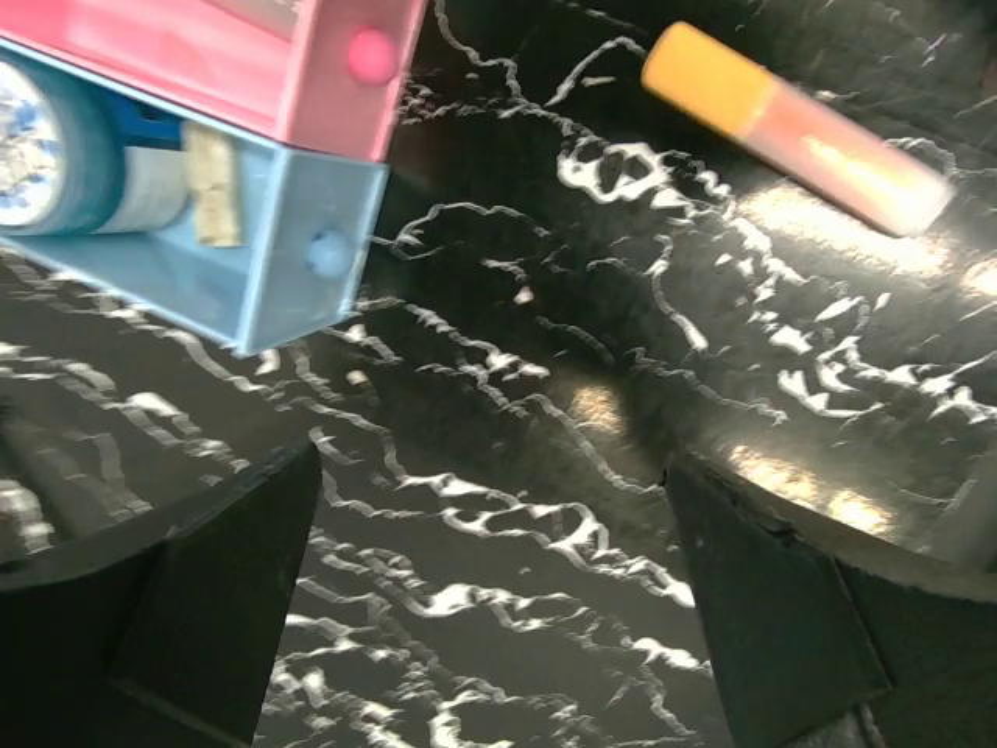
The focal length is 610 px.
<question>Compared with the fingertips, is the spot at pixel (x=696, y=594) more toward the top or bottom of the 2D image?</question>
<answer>bottom</answer>
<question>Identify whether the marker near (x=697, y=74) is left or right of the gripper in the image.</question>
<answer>right</answer>
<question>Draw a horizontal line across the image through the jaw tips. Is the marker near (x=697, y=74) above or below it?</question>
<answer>above</answer>
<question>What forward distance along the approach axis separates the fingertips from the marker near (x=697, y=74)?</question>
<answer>5.6 inches</answer>
